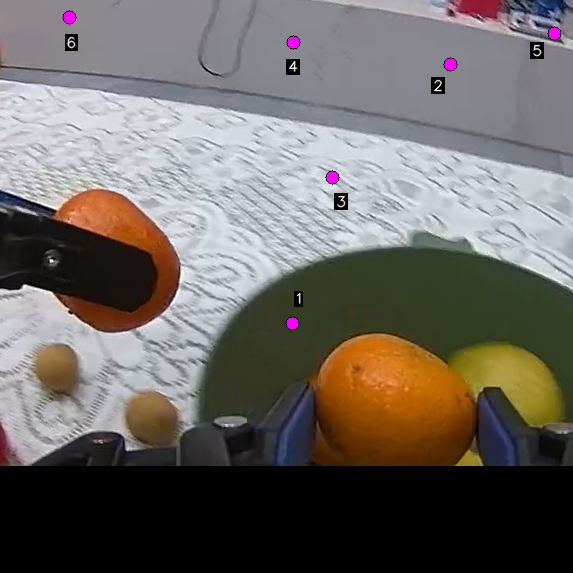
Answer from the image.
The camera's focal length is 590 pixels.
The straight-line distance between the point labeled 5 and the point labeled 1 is 147.8 centimeters.
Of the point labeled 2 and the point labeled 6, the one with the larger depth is the point labeled 6.
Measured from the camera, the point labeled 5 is 143.5 centimeters away.
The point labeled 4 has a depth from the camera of 159.1 centimeters.
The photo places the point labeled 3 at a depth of 51.2 centimeters.
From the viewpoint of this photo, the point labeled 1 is 27.3 centimeters away.
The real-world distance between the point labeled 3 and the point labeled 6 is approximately 158.0 centimeters.
